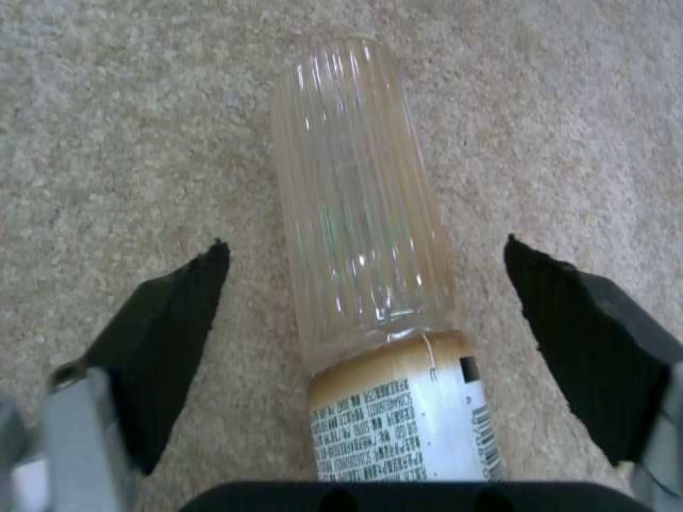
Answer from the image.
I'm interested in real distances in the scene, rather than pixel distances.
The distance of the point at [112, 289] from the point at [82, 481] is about 0.081 m.
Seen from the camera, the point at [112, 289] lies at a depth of 0.123 m.
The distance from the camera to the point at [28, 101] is 0.135 m.
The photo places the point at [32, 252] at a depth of 0.121 m.
